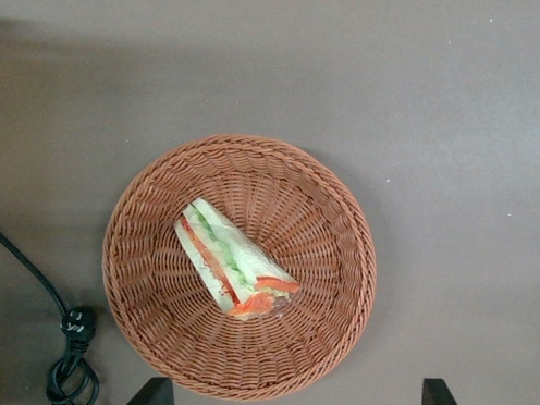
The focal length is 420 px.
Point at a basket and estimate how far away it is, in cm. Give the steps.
Position in the image: (145, 341)
Opposite edges: (102, 267), (376, 267)
Span in pixels = 376 - 102 = 274 px
True span: about 29.1 cm
Depth = focal length * true span / span in pixels = 420 * 29.1 / 274 = 44.6 cm
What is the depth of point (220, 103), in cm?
47.1
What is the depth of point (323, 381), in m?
0.536
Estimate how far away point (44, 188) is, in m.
0.484
